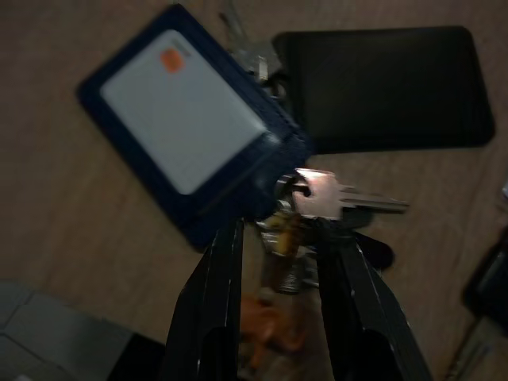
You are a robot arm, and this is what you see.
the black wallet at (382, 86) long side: 10.2 centimeters
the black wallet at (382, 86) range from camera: 16.2 centimeters
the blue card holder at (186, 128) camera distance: 15.1 centimeters
